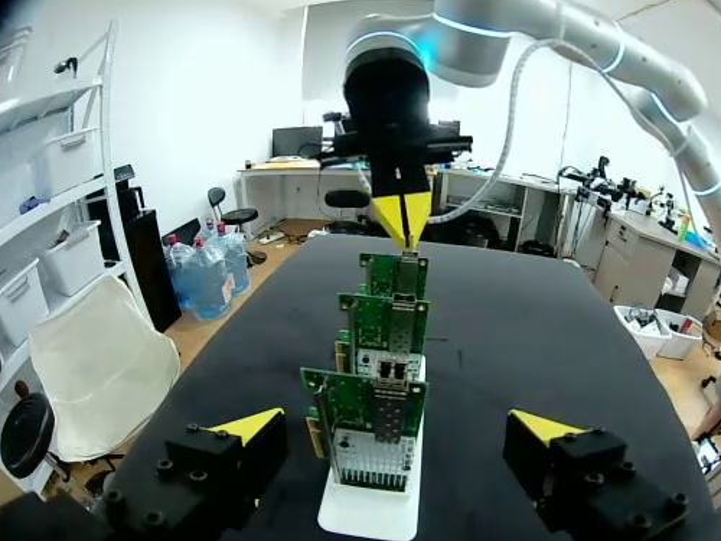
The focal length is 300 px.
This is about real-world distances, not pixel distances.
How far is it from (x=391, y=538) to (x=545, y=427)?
7.25 inches

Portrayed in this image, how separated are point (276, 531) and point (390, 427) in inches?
6.10

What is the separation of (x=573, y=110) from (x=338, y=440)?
3.326 meters

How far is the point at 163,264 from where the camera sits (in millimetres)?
1595

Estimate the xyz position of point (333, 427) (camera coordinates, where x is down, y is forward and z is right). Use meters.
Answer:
(0.091, 0.160, -0.017)

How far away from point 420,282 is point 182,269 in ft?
5.922

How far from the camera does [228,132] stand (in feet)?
7.905

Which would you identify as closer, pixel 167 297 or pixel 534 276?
pixel 534 276

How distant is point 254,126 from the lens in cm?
274.4

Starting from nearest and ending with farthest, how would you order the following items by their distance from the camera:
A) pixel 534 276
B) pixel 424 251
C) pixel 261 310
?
pixel 261 310, pixel 534 276, pixel 424 251

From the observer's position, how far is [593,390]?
0.282 m

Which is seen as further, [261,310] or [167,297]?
[167,297]

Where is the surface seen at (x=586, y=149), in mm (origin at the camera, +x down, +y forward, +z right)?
(-1295, 2225, 2166)

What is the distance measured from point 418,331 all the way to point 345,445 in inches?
3.79

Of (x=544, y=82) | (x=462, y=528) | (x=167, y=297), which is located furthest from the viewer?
(x=544, y=82)

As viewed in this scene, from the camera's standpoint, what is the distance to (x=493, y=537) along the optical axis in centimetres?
15.4

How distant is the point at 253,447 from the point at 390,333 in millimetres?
154

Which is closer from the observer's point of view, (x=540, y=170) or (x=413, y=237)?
(x=413, y=237)

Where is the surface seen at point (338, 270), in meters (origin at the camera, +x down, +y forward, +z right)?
(0.000, 0.591, -0.044)

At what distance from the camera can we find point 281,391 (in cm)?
31.7

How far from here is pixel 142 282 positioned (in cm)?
145.0

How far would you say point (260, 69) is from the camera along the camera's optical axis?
253.2cm

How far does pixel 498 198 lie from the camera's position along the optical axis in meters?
2.636
